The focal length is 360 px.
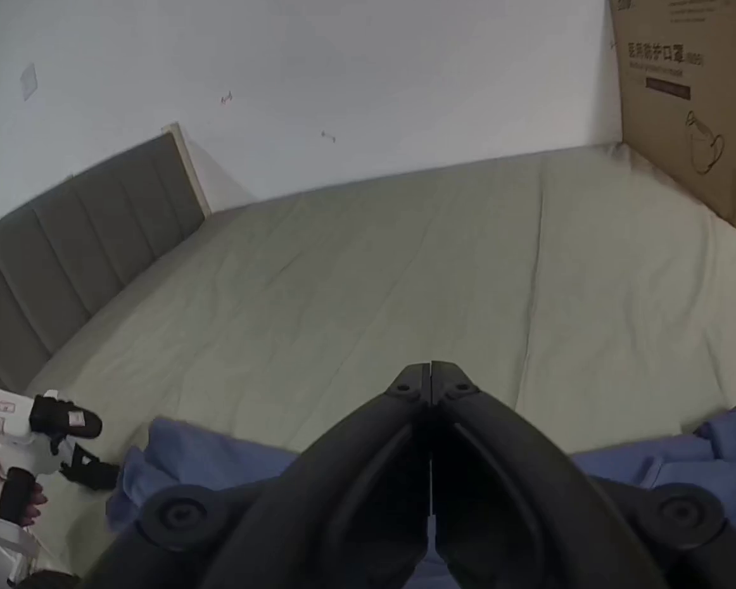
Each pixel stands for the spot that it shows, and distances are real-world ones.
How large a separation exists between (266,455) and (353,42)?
3.380 ft

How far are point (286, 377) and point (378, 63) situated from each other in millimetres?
891

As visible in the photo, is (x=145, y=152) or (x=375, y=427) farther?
(x=145, y=152)

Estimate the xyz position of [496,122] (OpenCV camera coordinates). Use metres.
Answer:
(0.372, -0.500, 0.920)

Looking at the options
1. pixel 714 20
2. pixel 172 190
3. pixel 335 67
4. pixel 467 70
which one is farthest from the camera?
pixel 172 190

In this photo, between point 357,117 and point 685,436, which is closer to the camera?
point 685,436

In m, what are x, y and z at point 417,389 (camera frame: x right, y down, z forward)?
(0.013, 0.027, 0.099)

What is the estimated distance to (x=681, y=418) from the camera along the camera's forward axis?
0.802 ft

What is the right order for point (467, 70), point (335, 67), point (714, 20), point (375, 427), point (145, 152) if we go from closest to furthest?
point (375, 427)
point (714, 20)
point (467, 70)
point (335, 67)
point (145, 152)

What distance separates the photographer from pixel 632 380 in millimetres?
303

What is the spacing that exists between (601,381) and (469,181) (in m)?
0.670

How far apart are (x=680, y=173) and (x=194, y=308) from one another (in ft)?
3.575

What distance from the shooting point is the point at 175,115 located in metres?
1.133

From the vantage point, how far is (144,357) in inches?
23.67

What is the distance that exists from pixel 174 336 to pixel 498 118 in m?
0.996

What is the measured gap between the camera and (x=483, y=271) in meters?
0.540

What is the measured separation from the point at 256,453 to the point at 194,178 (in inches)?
46.99

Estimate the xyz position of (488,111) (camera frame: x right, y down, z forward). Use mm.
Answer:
(345, -527, 907)

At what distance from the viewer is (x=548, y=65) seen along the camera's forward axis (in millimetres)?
777

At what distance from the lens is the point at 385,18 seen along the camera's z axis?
2.652ft

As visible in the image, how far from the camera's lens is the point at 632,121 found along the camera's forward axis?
72.9 cm

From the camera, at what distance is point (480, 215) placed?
69.5cm

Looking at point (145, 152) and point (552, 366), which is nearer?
point (552, 366)
